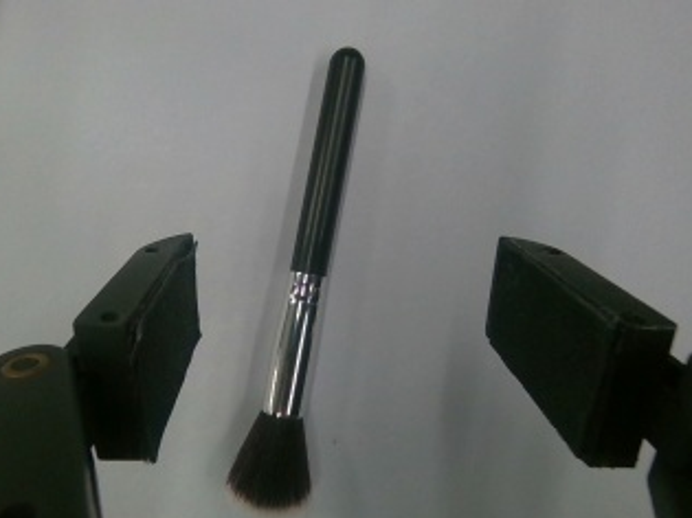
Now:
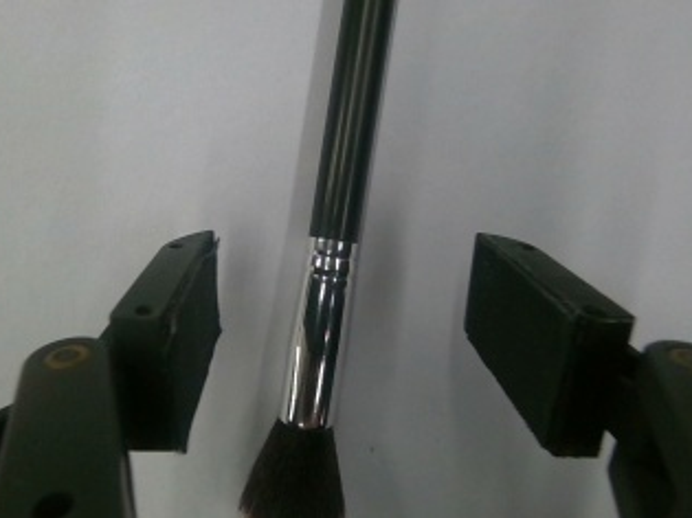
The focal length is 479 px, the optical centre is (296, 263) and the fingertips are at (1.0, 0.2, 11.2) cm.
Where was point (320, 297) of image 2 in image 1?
[297, 317]
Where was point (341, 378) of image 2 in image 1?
[312, 380]
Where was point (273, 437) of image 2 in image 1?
[257, 426]
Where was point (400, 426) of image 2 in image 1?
[359, 423]
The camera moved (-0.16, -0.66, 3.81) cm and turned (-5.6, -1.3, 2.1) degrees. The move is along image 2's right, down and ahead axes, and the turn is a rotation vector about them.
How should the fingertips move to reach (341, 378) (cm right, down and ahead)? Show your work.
In image 1: (312, 380)
Lens distortion: small
With the camera's turn undone = (312, 380) rotated by (5.6, 1.3, -2.1) degrees = (326, 331)
Disparity in y = 331 − 378 = -47 px
Pixels from centre = 331 − 263 = 68 px
Depth = (focal length × move down − pixels from centre × move ahead) ÷ disparity = (479 × (-0.66) − 68 × 3.81) ÷ (-47) = (-316.14 − 259.08) ÷ (-47) = -575.22 ÷ (-47) = 12.2 cm
Right of the camera = (x − centre x) × depth ÷ focal length = (341 − 296) × 12.2 ÷ 479 = 1.1 cm
Down from the camera = (y − centre y) × depth ÷ focal length = (378 − 263) × 12.2 ÷ 479 = 2.9 cm
From the fingertips = (right, down, depth) − fingertips = (1.1, 2.9, 12.2) − (1.0, 0.2, 11.2) = (0.1, 2.7, 1.0) cm
Between the fingers? no
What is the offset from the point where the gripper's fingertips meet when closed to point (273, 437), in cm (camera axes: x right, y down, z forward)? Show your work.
In image 1: (257, 426)
Lens distortion: small
With the camera's turn undone = (257, 426) rotated by (5.6, 1.3, -2.1) degrees = (274, 376)
Disparity in y = 376 − 437 = -61 px
Pixels from centre = 376 − 263 = 113 px
Depth = (focal length × move down − pixels from centre × move ahead) ÷ disparity = (479 × (-0.66) − 113 × 3.81) ÷ (-61) = (-316.14 − 430.53) ÷ (-61) = -746.67 ÷ (-61) = 12.2 cm
Right of the camera = (x − centre x) × depth ÷ focal length = (273 − 296) × 12.2 ÷ 479 = -0.6 cm
Down from the camera = (y − centre y) × depth ÷ focal length = (437 − 263) × 12.2 ÷ 479 = 4.4 cm
From the fingertips = (right, down, depth) − fingertips = (-0.6, 4.4, 12.2) − (1.0, 0.2, 11.2) = (-1.6, 4.2, 1.0) cm
Between the fingers? no
